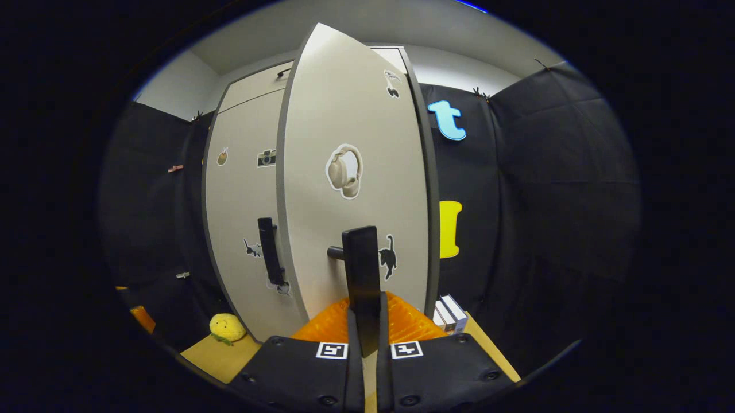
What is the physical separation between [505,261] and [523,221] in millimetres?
204

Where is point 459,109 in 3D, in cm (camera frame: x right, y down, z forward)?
(40.1, -51.0, 61.9)

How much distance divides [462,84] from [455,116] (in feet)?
1.023

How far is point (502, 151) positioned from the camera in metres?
0.582

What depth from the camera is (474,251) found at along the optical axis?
2.152 feet

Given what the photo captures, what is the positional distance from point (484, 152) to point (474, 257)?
501mm

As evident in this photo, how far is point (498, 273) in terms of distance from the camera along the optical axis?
1.937 ft

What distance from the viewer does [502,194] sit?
600 millimetres

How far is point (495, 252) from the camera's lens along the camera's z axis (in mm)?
637

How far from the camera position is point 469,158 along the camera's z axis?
0.633m

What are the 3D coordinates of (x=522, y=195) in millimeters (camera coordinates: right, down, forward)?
(576, -67, 508)

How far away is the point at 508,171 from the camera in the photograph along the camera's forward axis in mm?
565

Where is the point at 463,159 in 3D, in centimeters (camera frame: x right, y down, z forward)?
(37.6, -23.5, 63.6)

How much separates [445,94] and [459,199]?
0.550 metres

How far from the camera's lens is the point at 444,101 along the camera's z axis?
0.620m

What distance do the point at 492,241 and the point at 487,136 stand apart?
0.516 m

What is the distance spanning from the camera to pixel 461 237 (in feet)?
2.155
